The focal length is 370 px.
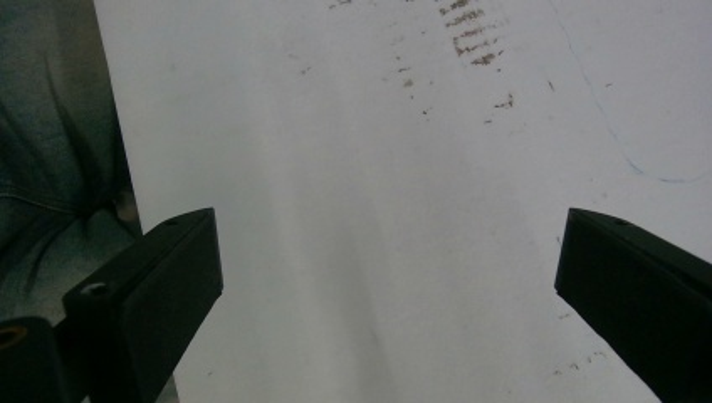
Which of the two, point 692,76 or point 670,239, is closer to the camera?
point 670,239

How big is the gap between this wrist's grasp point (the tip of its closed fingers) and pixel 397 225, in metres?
0.111

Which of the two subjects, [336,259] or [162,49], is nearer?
[336,259]

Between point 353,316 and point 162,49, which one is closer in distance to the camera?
point 353,316

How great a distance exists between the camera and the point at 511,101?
0.239m

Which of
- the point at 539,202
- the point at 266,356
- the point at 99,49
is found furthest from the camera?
the point at 99,49

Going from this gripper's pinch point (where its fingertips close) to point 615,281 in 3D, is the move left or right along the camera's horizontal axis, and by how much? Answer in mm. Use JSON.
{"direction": "right", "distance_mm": 46}

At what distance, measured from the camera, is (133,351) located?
6.1 cm

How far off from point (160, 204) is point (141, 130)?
1.97 inches

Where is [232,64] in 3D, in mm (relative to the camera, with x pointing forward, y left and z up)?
(239, 81, 90)

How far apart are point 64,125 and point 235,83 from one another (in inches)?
9.87

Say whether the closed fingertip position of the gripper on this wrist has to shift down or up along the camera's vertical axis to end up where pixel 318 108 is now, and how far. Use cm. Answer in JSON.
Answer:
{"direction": "up", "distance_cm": 6.6}

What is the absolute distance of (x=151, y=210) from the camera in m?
0.220

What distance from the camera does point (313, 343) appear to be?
0.208 m

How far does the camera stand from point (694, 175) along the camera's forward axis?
0.233 meters

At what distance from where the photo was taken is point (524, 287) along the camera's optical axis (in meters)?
0.217

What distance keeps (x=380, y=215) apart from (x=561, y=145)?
0.416 feet

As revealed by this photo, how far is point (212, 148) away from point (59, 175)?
9.73 inches

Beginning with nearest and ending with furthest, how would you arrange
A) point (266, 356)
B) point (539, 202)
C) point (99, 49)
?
point (266, 356), point (539, 202), point (99, 49)

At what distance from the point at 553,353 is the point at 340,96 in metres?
0.202

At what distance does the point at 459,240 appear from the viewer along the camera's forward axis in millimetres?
221

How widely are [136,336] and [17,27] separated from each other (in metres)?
0.439

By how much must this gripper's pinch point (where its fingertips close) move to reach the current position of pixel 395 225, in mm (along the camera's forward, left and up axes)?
(109, -15, -8)

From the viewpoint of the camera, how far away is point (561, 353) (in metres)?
0.211

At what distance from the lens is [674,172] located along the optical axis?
233mm

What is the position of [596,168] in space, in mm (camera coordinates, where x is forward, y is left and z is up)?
(232, -155, 21)

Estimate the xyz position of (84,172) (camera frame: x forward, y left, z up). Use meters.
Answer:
(0.382, 0.286, 0.031)
